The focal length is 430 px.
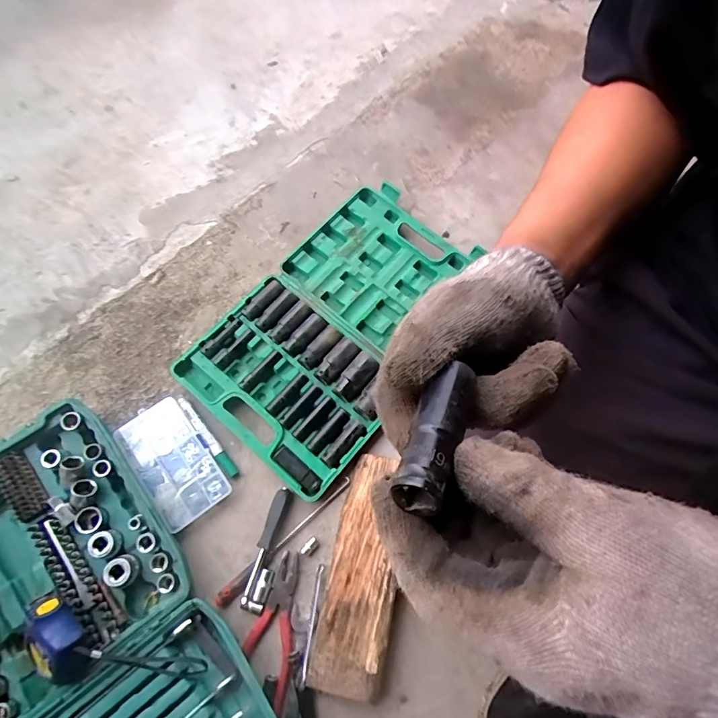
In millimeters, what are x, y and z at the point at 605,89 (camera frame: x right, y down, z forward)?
(183, -200, 317)

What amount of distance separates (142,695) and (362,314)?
22.48 inches

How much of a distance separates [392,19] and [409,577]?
1.247 meters

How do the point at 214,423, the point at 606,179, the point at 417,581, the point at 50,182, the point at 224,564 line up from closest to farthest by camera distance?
the point at 417,581 < the point at 606,179 < the point at 224,564 < the point at 214,423 < the point at 50,182

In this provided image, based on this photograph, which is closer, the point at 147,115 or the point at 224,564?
the point at 224,564

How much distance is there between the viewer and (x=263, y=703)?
506 mm

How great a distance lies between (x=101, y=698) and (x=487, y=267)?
0.633m

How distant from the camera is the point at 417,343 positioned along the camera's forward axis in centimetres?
21.4

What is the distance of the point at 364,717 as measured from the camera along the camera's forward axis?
533mm

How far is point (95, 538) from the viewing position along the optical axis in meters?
0.545

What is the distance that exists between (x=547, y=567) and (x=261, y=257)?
688 mm

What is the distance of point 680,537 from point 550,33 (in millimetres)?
1175

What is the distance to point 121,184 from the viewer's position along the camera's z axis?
825mm

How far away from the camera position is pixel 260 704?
0.506 metres

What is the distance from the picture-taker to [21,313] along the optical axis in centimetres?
72.0

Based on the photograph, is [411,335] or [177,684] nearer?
[411,335]

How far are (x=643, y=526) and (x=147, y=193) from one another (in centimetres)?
91.0

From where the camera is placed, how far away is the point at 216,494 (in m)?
0.603

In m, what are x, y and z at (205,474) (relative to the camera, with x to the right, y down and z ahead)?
(-0.219, 0.165, 0.608)

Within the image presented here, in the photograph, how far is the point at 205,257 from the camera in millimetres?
747

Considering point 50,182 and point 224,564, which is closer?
point 224,564

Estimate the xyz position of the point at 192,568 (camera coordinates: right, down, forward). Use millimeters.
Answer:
(-227, 285, 581)

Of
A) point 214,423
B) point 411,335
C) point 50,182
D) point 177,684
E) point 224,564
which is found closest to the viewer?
point 411,335
